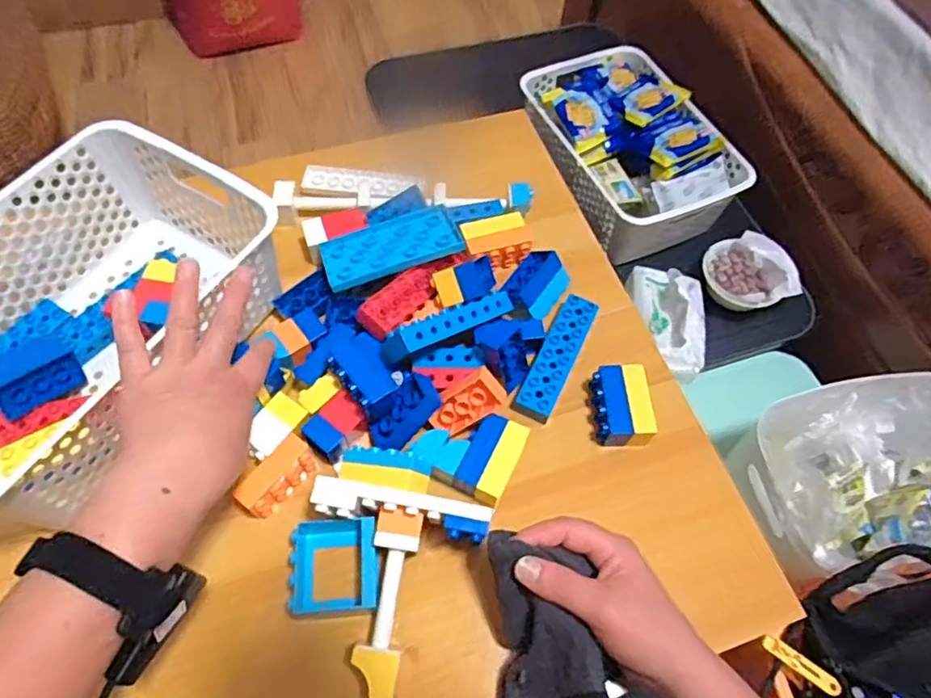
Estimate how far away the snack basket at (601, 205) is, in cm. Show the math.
Endpoints: (587, 54), (691, 238)
True size ≈ 29.8 cm
Apparent size = sqrt((691 - 587)^2 + (238 - 54)^2) = 211 px
Focal length ≈ 610 px
Depth = focal length * true size / apparent size = 610 * 29.8 / 211 = 86.2 cm
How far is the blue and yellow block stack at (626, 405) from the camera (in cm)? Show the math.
Endpoints: (621, 364), (621, 446)
True size ≈ 7.0 cm
Apparent size = 446 - 364 = 82 px
Depth = focal length * true size / apparent size = 610 * 7.0 / 82 = 52.1 cm
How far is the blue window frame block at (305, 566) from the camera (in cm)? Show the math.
Endpoints: (333, 519), (333, 614)
True size ≈ 7.1 cm
Apparent size = 614 - 519 = 95 px
Depth = focal length * true size / apparent size = 610 * 7.1 / 95 = 45.6 cm
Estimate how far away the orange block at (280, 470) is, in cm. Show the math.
Endpoints: (243, 509), (310, 448)
True size ≈ 7.2 cm
Apparent size = sqrt((310 - 243)^2 + (509 - 448)^2) = 91 px
Depth = focal length * true size / apparent size = 610 * 7.2 / 91 = 48.3 cm
